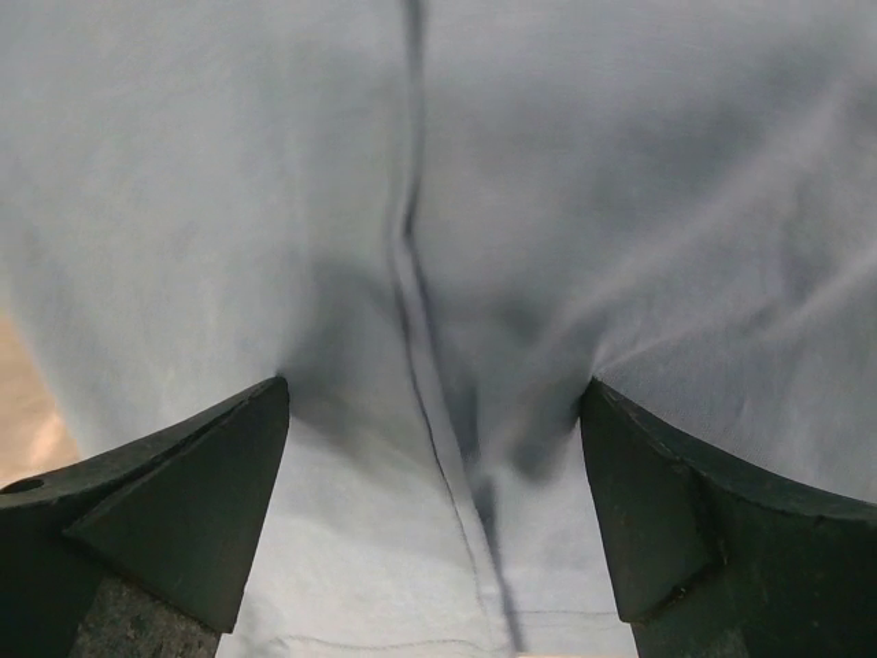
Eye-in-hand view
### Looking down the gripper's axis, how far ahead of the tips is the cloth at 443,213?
Close to 1.2 cm.

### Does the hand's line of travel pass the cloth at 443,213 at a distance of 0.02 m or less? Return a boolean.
false

